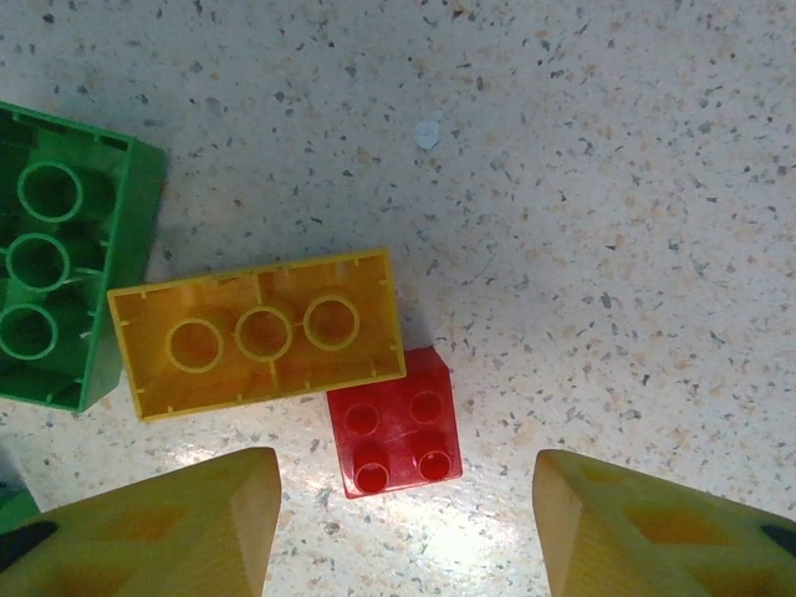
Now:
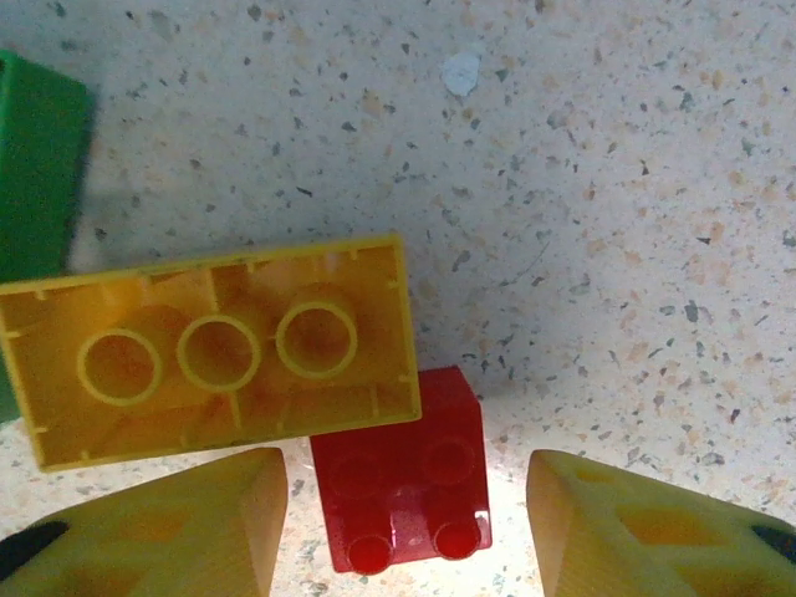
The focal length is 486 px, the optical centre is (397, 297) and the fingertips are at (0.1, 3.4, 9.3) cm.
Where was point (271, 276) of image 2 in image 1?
[299, 279]
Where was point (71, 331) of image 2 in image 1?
[162, 320]
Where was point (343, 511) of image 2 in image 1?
[353, 445]
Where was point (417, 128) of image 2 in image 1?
[396, 173]
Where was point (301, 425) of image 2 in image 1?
[321, 383]
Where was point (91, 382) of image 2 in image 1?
[174, 357]
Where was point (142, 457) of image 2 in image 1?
[211, 409]
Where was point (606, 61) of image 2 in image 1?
[529, 122]
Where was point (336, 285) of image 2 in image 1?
[343, 284]
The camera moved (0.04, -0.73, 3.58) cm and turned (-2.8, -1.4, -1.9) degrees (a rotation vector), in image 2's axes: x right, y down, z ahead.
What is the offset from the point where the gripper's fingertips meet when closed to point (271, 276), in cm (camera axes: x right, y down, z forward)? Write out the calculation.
Match in image 1: (299, 279)
Lens distortion: small
With the camera's turn undone = (299, 279) rotated by (2.8, 1.4, 1.9) degrees = (312, 252)
Disparity in x = 312 - 271 = 41 px
Pixels from centre = 312 - 397 = -85 px
Depth = (focal length · move right - pixels from centre · move ahead) / disparity = (486 · 0.04 - (-85) · 3.58) / 41 = (19.44 - (-304.3)) / 41 = 323.74 / 41 = 7.9 cm
Right of the camera = (x - centre x) · depth / focal length = (271 - 397) · 7.9 / 486 = -2.0 cm
Down from the camera = (y - centre y) · depth / focal length = (276 - 297) · 7.9 / 486 = -0.3 cm
From the fingertips = (right, down, depth) - fingertips = (-2.0, -0.3, 7.9) - (0.1, 3.4, 9.3) = (-2.1, -3.7, -1.4) cm
Would the fingertips close on that exact spot? no
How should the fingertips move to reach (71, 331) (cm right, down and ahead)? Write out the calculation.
Match in image 1: (162, 320)
Lens distortion: small
With the camera's turn undone = (162, 320) rotated by (2.8, 1.4, 1.9) degrees = (176, 289)
Disparity in x = 176 - 71 = 105 px
Pixels from centre = 176 - 397 = -221 px
Depth = (focal length · move right - pixels from centre · move ahead) / disparity = (486 · 0.04 - (-221) · 3.58) / 105 = (19.44 - (-791.18)) / 105 = 810.62 / 105 = 7.7 cm
Right of the camera = (x - centre x) · depth / focal length = (71 - 397) · 7.7 / 486 = -5.2 cm
Down from the camera = (y - centre y) · depth / focal length = (331 - 297) · 7.7 / 486 = 0.5 cm
From the fingertips = (right, down, depth) - fingertips = (-5.2, 0.5, 7.7) - (0.1, 3.4, 9.3) = (-5.3, -2.9, -1.6) cm
Would the fingertips close on that exact spot? no
